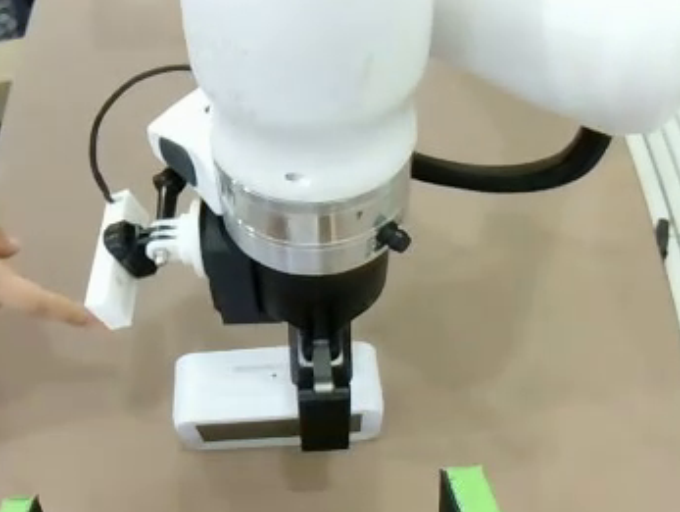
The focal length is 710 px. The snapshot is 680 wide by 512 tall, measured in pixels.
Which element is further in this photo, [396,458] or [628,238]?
[628,238]

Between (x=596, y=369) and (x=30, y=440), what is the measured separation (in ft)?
1.438

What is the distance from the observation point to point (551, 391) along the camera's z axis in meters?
0.518

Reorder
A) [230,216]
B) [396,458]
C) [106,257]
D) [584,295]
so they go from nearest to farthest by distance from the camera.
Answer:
1. [230,216]
2. [106,257]
3. [396,458]
4. [584,295]

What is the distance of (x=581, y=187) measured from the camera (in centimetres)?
60.9

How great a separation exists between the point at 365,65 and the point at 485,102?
45.8cm

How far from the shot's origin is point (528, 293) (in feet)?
1.827

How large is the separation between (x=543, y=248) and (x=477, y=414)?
15.6cm

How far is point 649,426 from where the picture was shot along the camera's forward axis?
19.82 inches

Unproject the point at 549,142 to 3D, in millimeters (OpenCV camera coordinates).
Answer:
(194, -105, 634)

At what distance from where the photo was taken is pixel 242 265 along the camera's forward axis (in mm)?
332

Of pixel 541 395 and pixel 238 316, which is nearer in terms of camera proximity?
pixel 238 316

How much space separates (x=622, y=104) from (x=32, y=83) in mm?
616

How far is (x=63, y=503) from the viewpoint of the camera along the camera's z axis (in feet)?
1.533

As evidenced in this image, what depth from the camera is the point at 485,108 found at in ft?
2.129

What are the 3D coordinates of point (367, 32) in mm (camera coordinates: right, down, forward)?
(10, -68, 212)

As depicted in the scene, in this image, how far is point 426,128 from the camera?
636 millimetres

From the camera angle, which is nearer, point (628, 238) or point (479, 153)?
point (628, 238)

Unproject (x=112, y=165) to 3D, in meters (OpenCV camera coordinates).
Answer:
(-0.202, -0.083, 0.614)

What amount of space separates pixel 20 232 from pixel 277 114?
0.429m

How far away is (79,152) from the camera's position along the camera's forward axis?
62.2 centimetres

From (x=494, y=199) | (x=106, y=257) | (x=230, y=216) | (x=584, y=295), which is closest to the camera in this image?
(x=230, y=216)

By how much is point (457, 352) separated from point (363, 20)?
36.3 centimetres
